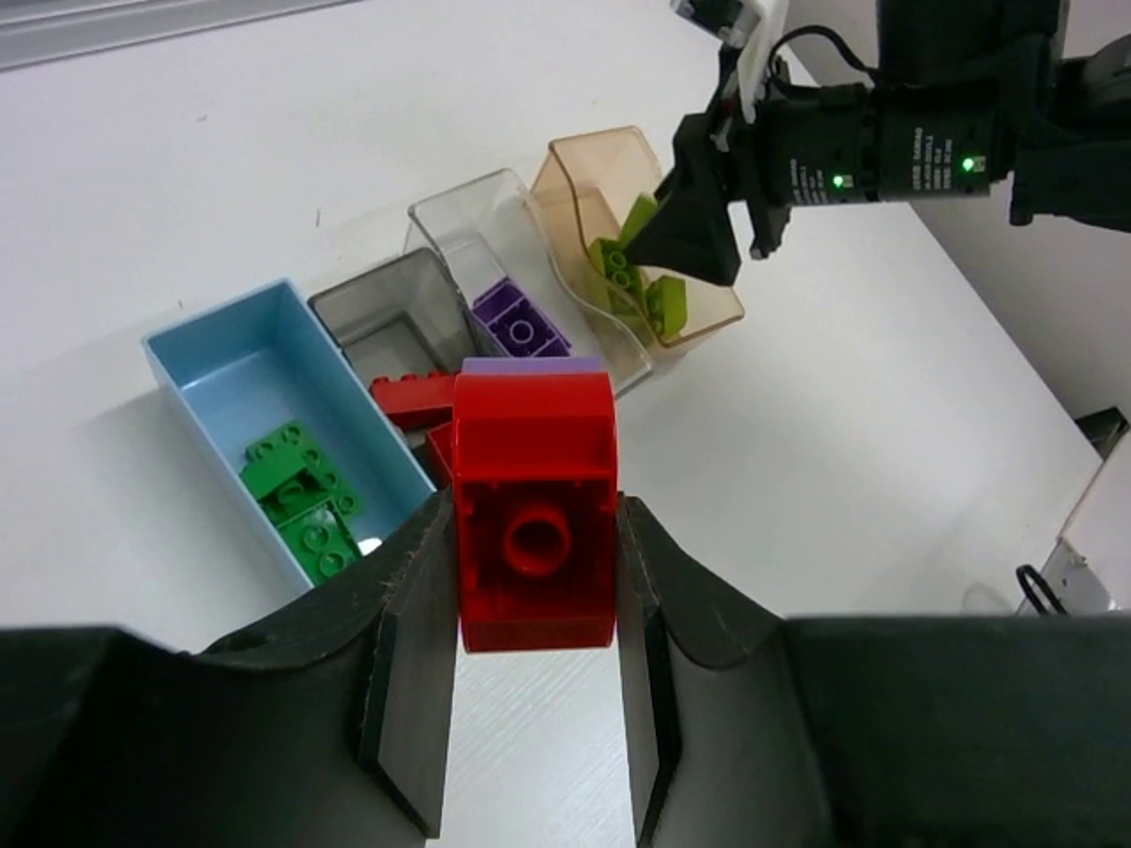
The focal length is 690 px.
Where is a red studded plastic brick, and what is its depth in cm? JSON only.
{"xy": [536, 433], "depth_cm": 13.5}
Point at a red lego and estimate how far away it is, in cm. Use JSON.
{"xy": [414, 401], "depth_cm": 39.1}
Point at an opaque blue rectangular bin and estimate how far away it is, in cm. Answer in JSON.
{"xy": [250, 366], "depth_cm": 39.1}
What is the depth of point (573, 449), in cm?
13.5
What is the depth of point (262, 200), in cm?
43.1
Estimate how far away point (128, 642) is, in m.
0.04
